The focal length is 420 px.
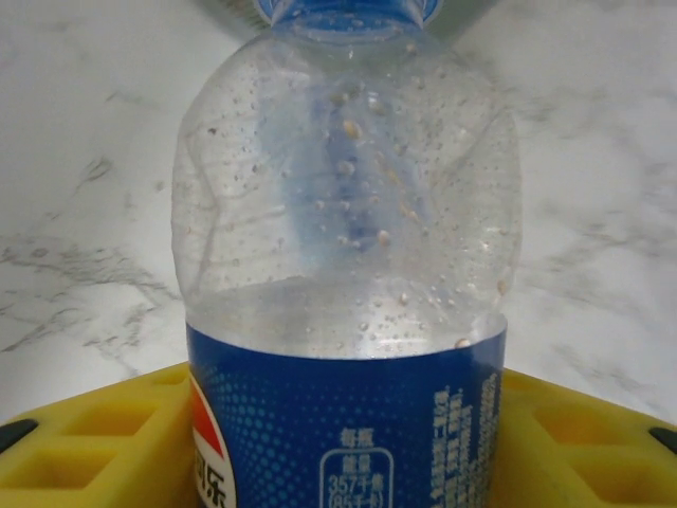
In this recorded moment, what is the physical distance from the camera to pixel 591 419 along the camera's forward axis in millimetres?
68

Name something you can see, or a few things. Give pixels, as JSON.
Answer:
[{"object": "clear blue-labelled bottle", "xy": [344, 243]}]

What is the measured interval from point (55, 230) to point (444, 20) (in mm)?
274

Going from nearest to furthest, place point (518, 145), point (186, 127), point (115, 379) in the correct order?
point (115, 379), point (186, 127), point (518, 145)

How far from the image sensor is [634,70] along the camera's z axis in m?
0.37

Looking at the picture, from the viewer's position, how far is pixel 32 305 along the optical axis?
6.76 inches

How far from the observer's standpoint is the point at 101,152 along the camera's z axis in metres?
0.19

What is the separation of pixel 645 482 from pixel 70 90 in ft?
0.79

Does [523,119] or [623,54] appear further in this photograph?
[623,54]

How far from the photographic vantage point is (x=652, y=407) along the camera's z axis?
30.5cm

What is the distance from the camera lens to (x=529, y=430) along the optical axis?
0.210 feet

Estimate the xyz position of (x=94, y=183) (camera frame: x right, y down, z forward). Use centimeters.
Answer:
(-11.1, -3.1, 18.8)

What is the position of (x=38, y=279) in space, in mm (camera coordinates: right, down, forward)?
(-127, 12, 174)

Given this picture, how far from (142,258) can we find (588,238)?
0.30 m

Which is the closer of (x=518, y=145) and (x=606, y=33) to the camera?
(x=518, y=145)

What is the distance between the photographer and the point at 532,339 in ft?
0.89

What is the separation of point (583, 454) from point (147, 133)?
210mm

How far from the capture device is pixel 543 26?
0.33 meters
